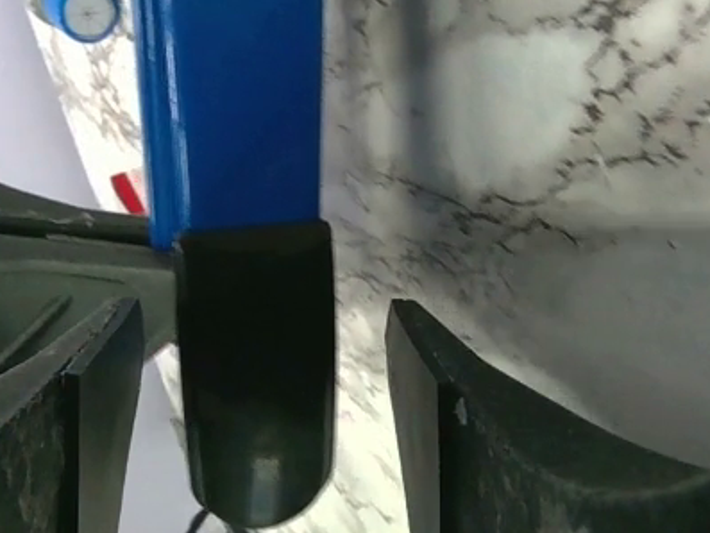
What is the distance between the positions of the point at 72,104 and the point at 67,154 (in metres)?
0.14

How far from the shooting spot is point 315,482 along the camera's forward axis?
14.4 cm

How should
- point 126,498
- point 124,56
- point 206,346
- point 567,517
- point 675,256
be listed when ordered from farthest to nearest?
point 126,498 > point 124,56 > point 206,346 > point 675,256 > point 567,517

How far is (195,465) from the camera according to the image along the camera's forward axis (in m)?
0.14

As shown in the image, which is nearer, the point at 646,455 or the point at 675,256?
the point at 646,455

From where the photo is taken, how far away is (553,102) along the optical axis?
112mm

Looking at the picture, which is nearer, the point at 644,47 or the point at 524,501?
the point at 524,501

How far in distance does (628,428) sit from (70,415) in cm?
8.4

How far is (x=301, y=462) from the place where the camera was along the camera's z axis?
0.14 meters

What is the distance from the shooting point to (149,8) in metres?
0.12

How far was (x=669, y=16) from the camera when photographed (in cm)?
8.9

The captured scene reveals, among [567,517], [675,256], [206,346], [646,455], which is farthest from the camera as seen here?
[206,346]

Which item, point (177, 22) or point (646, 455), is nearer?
point (646, 455)

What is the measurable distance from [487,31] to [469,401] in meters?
0.06

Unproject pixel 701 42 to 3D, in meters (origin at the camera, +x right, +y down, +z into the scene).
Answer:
(0.038, -0.025, 0.087)

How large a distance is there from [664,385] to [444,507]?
4.3cm

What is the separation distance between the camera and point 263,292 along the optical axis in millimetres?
125

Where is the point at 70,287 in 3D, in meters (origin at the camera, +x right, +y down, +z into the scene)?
(-0.066, 0.005, 0.176)

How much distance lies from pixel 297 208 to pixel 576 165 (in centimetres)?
4.3

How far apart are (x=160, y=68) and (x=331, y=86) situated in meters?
0.06

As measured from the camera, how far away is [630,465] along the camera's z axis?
0.07m

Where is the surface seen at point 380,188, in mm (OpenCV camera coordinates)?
(5, -17, 172)

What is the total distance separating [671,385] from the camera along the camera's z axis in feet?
0.37
